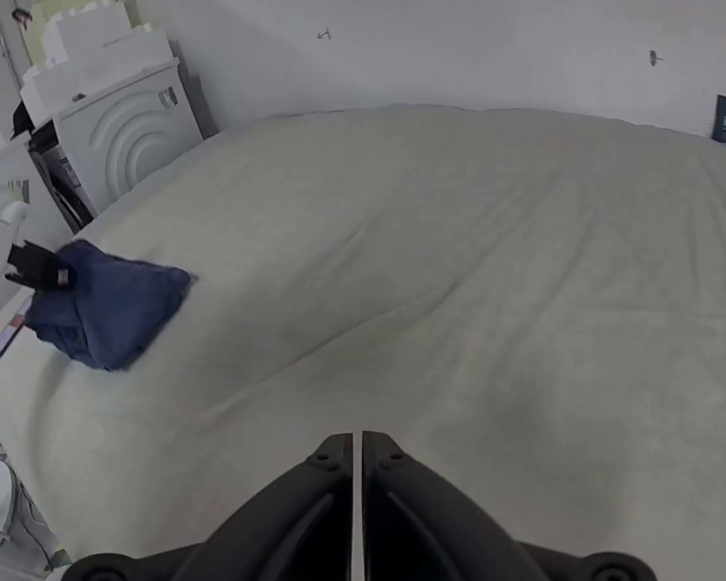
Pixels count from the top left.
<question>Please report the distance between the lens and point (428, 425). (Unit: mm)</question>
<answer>around 263 millimetres</answer>
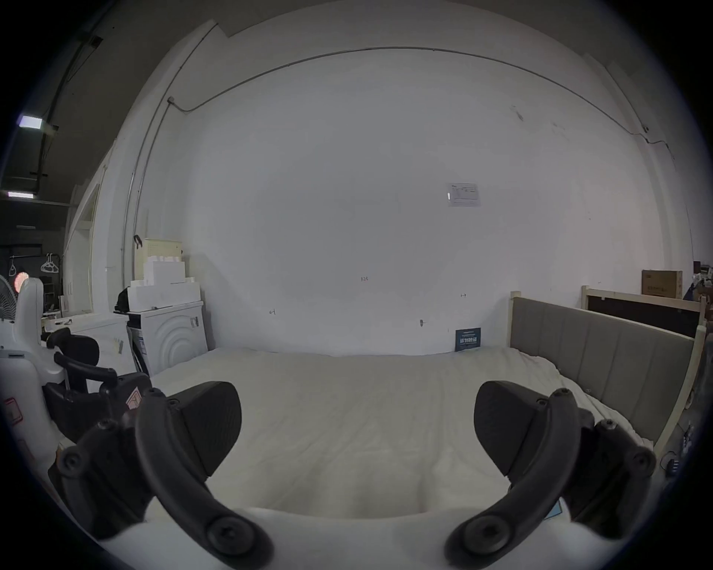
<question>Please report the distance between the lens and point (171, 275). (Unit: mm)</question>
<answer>around 1094 millimetres</answer>
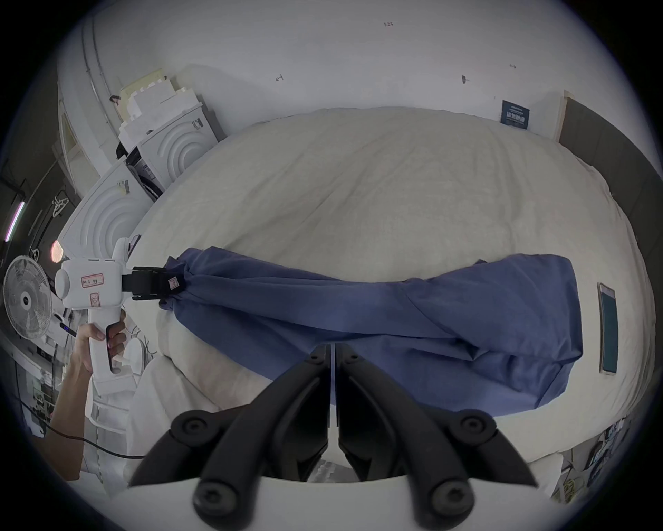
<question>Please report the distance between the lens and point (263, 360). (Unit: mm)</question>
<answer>around 200 millimetres</answer>
